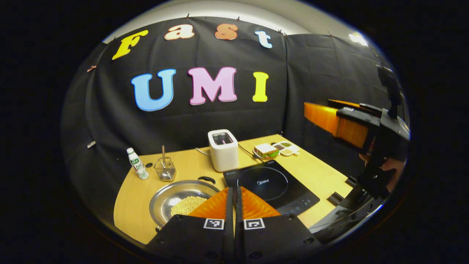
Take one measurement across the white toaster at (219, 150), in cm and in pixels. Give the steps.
Physical size ≈ 12.2 cm
Edges: (210, 152), (237, 148)
Apparent size = √((237 - 210)² + (152 - 148)²) = 27 px
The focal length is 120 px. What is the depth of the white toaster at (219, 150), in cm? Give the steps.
Distance = focal length × physical size / apparent size = 120 × 12.2 / 27 = 54.2 cm
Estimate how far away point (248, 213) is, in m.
0.08
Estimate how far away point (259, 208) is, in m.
0.09
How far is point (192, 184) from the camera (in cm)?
40.1
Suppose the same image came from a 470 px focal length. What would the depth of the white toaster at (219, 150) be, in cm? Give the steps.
Distance = focal length × physical size / apparent size = 470 × 12.2 / 27 = 212.4 cm
